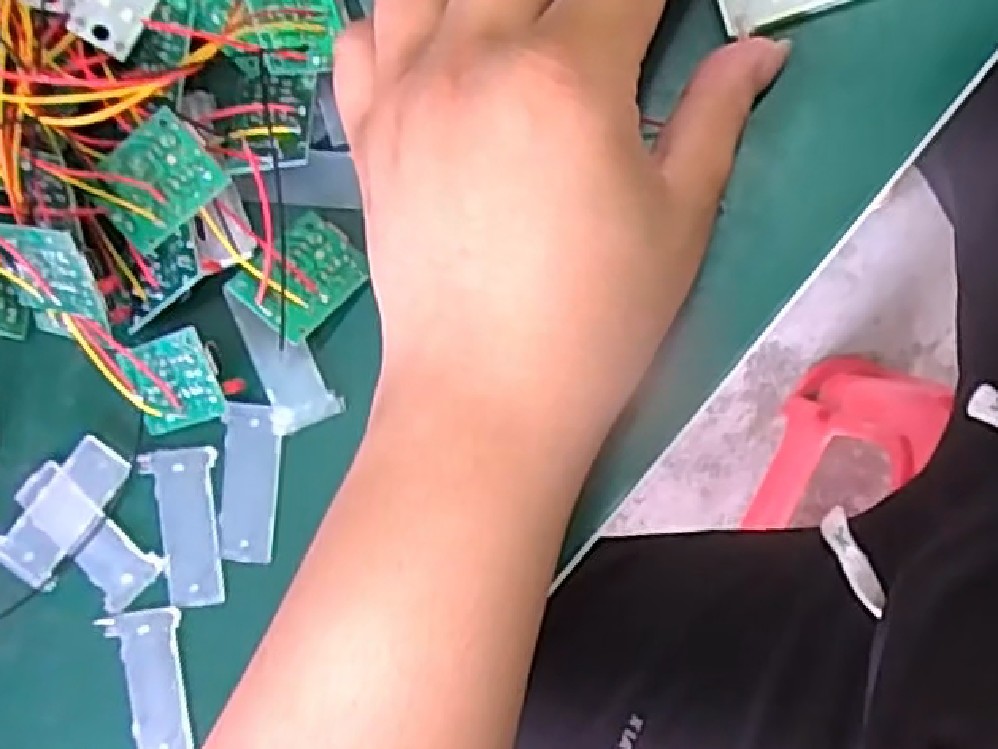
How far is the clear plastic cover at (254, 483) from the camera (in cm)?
30.5
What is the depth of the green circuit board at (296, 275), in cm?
29.0
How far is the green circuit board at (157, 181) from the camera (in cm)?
28.1
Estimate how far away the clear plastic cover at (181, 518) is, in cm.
30.4
